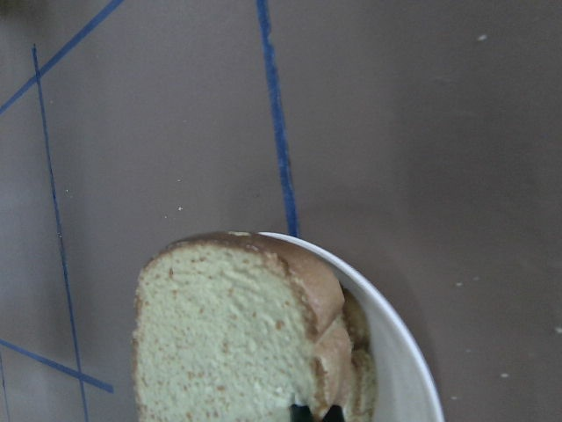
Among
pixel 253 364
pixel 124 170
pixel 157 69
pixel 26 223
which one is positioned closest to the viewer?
pixel 253 364

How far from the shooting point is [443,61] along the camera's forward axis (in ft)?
0.656

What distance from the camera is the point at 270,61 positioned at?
0.889 ft

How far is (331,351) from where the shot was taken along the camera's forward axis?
154mm

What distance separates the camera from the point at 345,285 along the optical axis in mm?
234

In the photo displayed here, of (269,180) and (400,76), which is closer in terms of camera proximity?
(400,76)

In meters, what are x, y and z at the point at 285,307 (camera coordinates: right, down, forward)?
(0.001, 0.037, 0.155)

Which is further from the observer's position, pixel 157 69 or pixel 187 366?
pixel 157 69

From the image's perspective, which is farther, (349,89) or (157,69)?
(157,69)

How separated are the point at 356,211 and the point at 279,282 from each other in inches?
3.86

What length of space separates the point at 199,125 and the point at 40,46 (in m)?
0.345

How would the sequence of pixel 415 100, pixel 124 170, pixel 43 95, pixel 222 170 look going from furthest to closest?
pixel 43 95
pixel 124 170
pixel 222 170
pixel 415 100

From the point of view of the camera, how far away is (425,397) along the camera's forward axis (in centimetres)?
21.4

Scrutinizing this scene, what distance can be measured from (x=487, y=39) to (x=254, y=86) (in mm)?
150

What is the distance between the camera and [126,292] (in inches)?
17.03

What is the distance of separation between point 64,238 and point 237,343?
44.9 centimetres

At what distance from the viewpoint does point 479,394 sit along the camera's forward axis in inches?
8.05

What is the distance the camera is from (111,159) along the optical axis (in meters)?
0.428

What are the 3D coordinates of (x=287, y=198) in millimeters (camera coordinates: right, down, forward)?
(4, -8, 274)

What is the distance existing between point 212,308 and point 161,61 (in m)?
0.257

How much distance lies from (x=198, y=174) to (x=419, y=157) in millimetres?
187

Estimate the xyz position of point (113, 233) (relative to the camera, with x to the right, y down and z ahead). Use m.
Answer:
(-0.182, 0.026, 0.439)

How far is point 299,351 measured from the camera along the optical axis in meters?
0.152
